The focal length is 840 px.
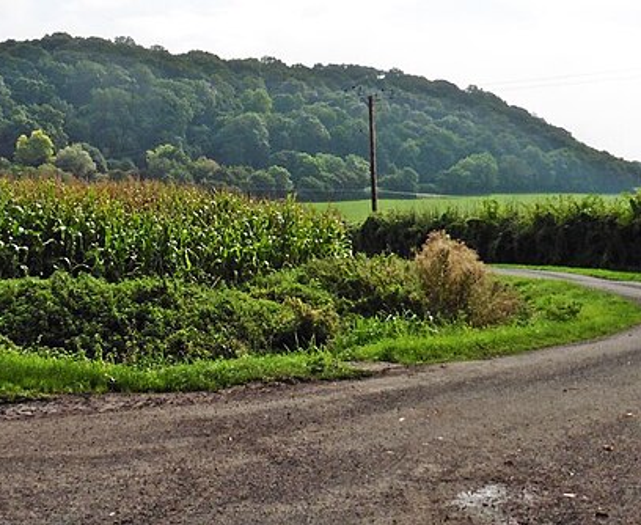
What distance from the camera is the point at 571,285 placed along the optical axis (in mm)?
23493

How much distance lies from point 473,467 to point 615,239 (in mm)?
33032

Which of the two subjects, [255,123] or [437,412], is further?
[255,123]

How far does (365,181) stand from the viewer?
67.6 meters

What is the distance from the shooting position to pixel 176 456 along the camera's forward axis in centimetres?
597

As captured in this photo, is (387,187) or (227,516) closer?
(227,516)

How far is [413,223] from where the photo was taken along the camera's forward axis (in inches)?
1775

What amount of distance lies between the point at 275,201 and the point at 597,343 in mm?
9296

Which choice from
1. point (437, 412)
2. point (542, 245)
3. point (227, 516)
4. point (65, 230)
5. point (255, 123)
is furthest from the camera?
point (255, 123)

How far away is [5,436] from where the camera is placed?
651 cm

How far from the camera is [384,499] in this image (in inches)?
206

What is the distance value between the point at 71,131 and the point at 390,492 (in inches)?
1927

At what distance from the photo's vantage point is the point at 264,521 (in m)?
4.75

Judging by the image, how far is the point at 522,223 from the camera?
4110 cm

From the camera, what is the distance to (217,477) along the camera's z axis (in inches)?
217

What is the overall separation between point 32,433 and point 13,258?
7.55 metres

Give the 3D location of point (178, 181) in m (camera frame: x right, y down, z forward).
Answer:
(-3.80, -2.16, 22.09)

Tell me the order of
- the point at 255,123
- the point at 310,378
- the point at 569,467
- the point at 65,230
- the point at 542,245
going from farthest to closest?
1. the point at 255,123
2. the point at 542,245
3. the point at 65,230
4. the point at 310,378
5. the point at 569,467

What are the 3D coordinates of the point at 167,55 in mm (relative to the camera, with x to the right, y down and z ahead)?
(-14381, -19403, 77341)

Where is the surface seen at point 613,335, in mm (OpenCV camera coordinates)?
(4949, 1231, 14598)

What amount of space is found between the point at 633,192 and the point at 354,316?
1080 inches

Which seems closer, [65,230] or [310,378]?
[310,378]

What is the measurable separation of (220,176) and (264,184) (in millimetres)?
4025
